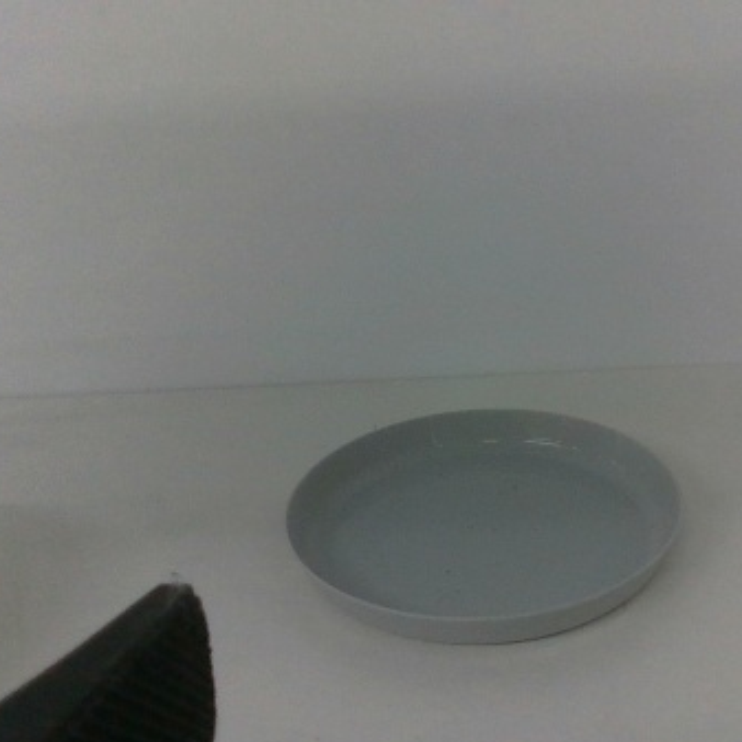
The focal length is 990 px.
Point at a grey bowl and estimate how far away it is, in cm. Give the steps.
Location: (483, 525)
Edge pixels: (287, 527), (677, 527)
Apparent span = 677 − 287 = 390 px
Physical span ≈ 18.3 cm
Distance = focal length × physical span ÷ apparent span = 990 × 18.3 ÷ 390 = 46.5 cm
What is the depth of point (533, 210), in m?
0.611
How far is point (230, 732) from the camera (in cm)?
37.3
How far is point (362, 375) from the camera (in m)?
0.664
